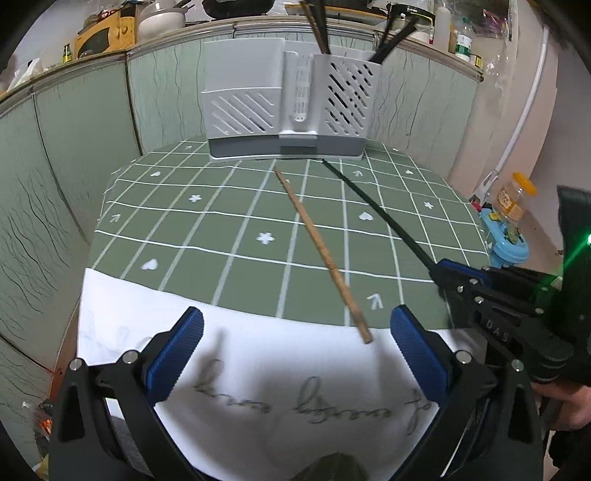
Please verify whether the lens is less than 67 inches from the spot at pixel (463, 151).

Yes

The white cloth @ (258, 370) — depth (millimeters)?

Around 125 millimeters

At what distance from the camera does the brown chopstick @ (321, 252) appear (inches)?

Around 7.7 inches

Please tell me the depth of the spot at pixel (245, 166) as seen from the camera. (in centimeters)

Around 30.3 centimeters

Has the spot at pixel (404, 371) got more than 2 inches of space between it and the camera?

Yes

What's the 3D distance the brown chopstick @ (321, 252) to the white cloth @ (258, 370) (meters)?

Around 0.110 meters

